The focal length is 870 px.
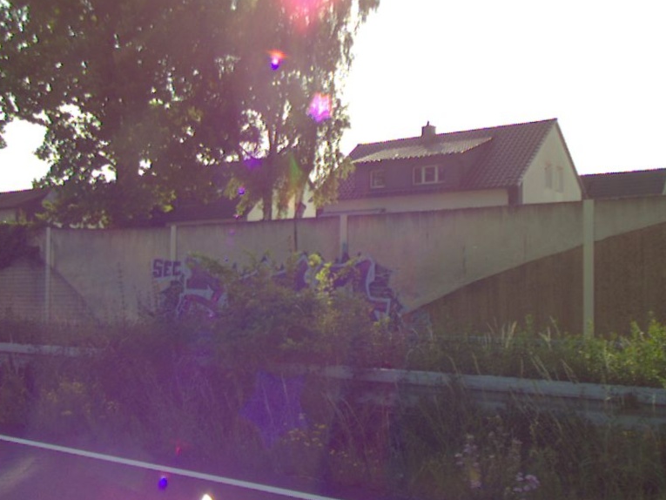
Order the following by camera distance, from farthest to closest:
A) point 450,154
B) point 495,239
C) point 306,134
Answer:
point 450,154
point 306,134
point 495,239

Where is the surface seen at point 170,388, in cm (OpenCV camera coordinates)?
(-161, 133, 845)

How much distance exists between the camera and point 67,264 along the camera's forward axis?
92.6 ft

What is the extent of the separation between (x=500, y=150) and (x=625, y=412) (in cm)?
4023

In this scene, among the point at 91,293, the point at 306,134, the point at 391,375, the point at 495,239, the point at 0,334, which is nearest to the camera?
the point at 391,375

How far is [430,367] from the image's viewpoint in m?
7.21

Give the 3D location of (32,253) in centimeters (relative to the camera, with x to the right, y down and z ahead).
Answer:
(-1043, 14, 2907)

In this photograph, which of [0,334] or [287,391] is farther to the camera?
[0,334]

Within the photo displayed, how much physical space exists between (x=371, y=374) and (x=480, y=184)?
36.6 meters

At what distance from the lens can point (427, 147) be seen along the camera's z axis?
4848 centimetres

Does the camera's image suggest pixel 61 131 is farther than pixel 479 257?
Yes

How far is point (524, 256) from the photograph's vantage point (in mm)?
19724

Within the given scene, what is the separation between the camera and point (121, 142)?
27.7 meters

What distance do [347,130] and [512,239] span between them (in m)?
11.1

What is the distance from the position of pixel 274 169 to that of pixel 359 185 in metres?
16.9

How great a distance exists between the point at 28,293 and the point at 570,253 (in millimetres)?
18622

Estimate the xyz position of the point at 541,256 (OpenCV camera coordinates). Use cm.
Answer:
(441, 14, 1952)

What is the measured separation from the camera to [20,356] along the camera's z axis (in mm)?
9999

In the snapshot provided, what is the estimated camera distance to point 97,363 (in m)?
8.91

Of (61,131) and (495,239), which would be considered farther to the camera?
(61,131)

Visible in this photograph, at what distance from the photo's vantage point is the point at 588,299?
1889 cm

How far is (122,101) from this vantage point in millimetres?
28200

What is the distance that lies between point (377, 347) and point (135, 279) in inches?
784
